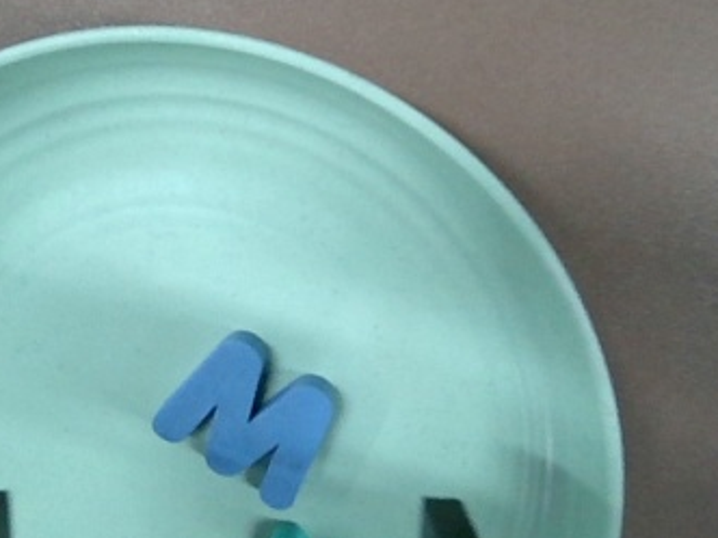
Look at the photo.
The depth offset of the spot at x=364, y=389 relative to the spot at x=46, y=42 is 0.039 m.
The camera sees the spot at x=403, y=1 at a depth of 0.189 m.
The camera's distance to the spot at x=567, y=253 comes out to 0.200 m.
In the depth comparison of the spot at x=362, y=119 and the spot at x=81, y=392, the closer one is the spot at x=362, y=119.
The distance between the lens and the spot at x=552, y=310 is 0.178 m.
